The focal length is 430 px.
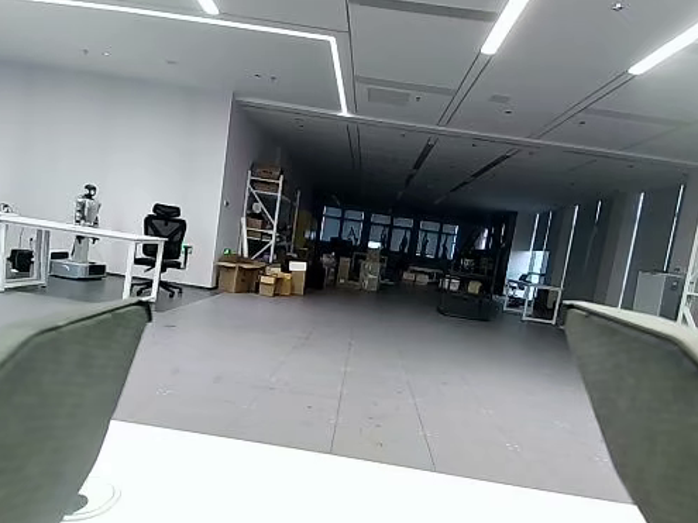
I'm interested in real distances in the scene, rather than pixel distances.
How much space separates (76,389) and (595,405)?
98 millimetres

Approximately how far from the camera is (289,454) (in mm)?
463

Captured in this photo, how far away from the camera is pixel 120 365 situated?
0.087m

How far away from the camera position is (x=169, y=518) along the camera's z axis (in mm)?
349

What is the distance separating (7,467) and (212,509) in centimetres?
36.5

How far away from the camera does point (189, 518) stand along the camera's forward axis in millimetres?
351

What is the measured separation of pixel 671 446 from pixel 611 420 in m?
0.015

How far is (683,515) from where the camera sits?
63mm

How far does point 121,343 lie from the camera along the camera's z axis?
3.44 inches

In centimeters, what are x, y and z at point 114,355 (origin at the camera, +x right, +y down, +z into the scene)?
(-4.6, 1.9, 8.5)

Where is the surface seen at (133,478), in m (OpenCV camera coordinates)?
(-0.200, 0.202, 0.393)

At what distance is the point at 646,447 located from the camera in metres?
0.071

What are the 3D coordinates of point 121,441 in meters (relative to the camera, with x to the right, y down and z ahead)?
(-0.239, 0.191, 0.448)

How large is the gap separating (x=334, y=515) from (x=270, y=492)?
66mm

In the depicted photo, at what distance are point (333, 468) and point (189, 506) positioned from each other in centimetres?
14.9

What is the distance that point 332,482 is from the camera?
0.423m

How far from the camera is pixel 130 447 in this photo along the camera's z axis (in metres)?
0.441

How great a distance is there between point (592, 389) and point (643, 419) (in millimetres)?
15
